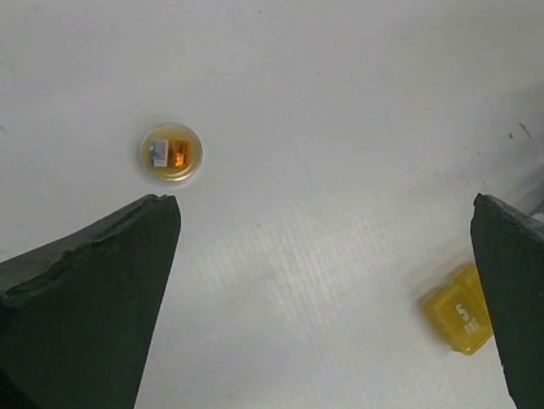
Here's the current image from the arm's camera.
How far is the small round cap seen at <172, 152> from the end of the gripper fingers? The small round cap seen at <172, 152> is located 199 mm from the end effector's fingertips.
